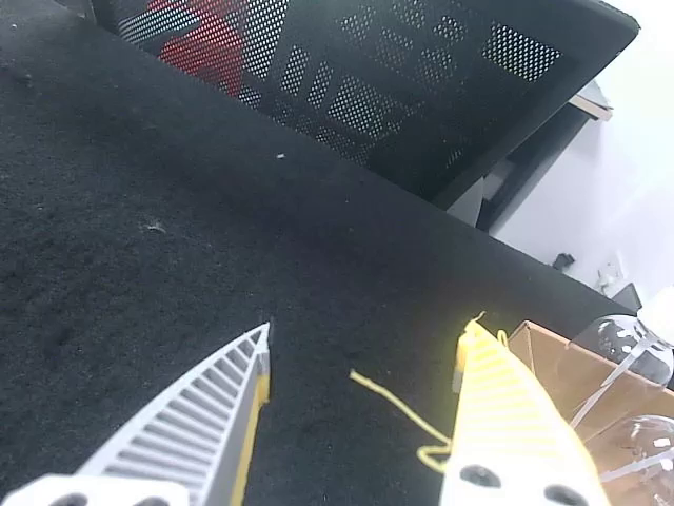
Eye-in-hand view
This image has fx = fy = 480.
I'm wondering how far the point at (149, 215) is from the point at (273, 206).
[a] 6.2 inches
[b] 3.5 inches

b

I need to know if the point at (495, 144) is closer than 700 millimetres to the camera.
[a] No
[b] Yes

b

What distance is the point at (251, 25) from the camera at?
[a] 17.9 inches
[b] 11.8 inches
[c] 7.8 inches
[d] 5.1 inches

a

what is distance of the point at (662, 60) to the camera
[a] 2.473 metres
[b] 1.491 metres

b

